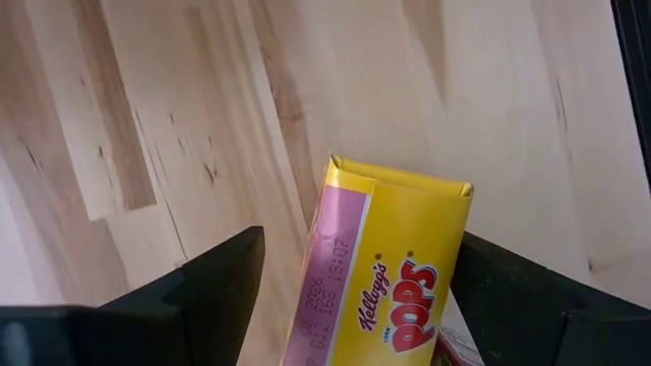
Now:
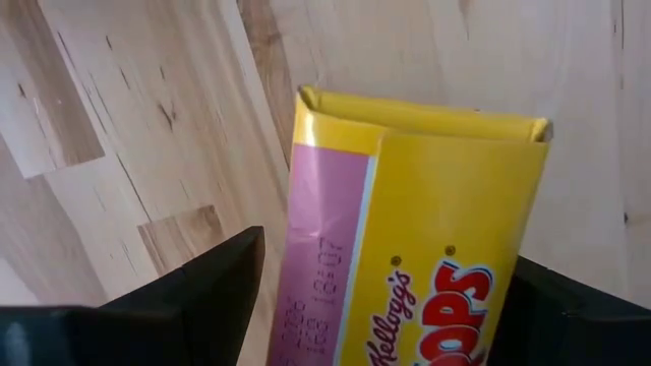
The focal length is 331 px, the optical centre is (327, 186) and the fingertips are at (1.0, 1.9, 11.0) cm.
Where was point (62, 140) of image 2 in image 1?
[125, 192]
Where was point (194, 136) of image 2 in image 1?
[230, 189]
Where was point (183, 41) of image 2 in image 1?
[228, 117]
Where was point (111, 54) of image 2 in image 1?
[172, 126]
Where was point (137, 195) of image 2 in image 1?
[178, 236]
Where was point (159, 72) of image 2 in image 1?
[207, 140]
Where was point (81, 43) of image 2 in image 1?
[151, 118]
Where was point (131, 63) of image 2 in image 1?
[187, 133]
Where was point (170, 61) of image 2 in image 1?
[216, 132]
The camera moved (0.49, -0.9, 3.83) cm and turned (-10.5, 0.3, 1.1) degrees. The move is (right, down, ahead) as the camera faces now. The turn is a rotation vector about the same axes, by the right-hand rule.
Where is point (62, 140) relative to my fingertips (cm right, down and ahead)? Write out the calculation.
Same point in image 1: (125, 192)
Lens distortion: small
With the camera's turn undone = (125, 192) rotated by (10.5, -0.3, -1.1) degrees = (120, 135)
Disparity in x = 120 - 62 = 58 px
Pixels from centre = 120 - 327 = -207 px
Depth = (focal length * move right - pixels from centre * move ahead) / disparity = (331 * 0.49 - (-207) * 3.83) / 58 = (162.19 - (-792.81)) / 58 = 955 / 58 = 16.5 cm
Right of the camera ~ -13.4 cm
Down from the camera ~ -2.3 cm
Offset = (right, down, depth) - fingertips = (-13.4, -2.3, 16.5) - (1.0, 1.9, 11.0) = (-14.4, -4.2, 5.5) cm
Between the fingers? no
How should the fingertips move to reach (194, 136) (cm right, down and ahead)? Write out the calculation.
Same point in image 1: (230, 189)
Lens distortion: small
With the camera's turn undone = (230, 189) rotated by (10.5, -0.3, -1.1) degrees = (226, 130)
Disparity in x = 226 - 194 = 32 px
Pixels from centre = 226 - 327 = -101 px
Depth = (focal length * move right - pixels from centre * move ahead) / disparity = (331 * 0.49 - (-101) * 3.83) / 32 = (162.19 - (-386.83)) / 32 = 549.02 / 32 = 17.2 cm
Right of the camera = (x - centre x) * depth / focal length = (194 - 327) * 17.2 / 331 = -6.9 cm
Down from the camera = (y - centre y) * depth / focal length = (136 - 186) * 17.2 / 331 = -2.6 cm
Offset = (right, down, depth) - fingertips = (-6.9, -2.6, 17.2) - (1.0, 1.9, 11.0) = (-7.9, -4.5, 6.2) cm
Between the fingers? no
